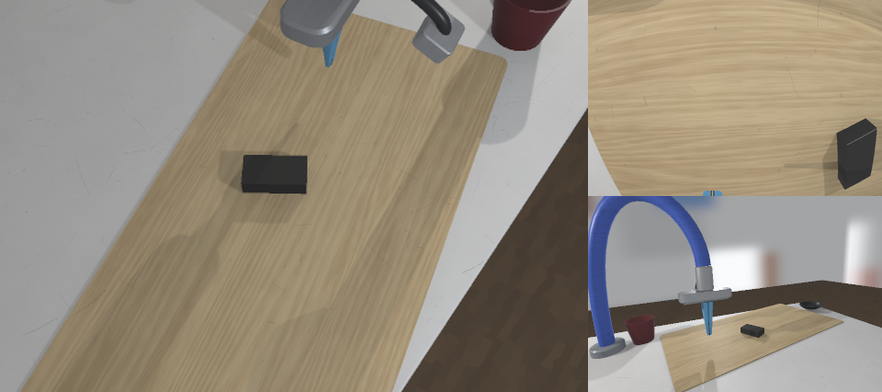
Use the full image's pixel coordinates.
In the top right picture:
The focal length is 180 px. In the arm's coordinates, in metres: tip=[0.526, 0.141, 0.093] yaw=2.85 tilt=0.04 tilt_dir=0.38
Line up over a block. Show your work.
Block: at (855, 152)
Spot straight below the gripper: (714, 160)
Gap right in the image ≈ 0.130 m
Gap up in the image ≈ 0.021 m
Image right, in the arm's axes = (cos(yaw), sin(yaw)) = (cos(2.85), sin(2.85)) = (-0.958, 0.287)
Image up, in the arm's axes = (-sin(yaw), cos(yaw)) = (-0.287, -0.958)
Move = gap right × image right + gap up × image up = 0.130 × (-0.958, 0.287) + 0.021 × (-0.287, -0.958) = (-0.131, 0.017) m
Goal = tip + move = (0.526, 0.141) + (-0.131, 0.017) = (0.395, 0.158) m
Distance to move = √((-0.131)² + 0.017²) = 0.132 m
Lined up already (within 0.02 m)? 0.132 ≥ 0.02, so no
